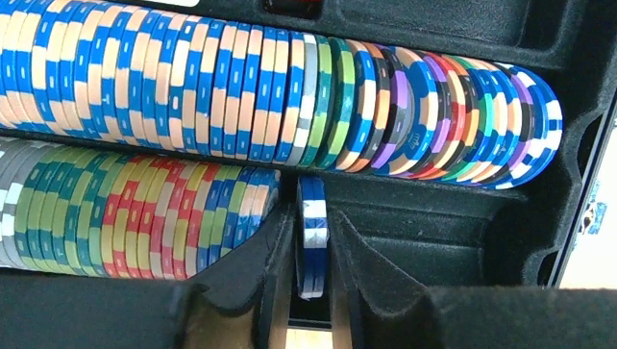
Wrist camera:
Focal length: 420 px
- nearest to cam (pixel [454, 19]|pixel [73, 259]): Pixel [73, 259]
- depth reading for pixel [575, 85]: 123 millimetres
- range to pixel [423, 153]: 119 millimetres
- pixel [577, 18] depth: 123 millimetres
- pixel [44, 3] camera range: 104 millimetres
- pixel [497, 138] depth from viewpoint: 117 millimetres
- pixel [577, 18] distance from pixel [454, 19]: 37 millimetres
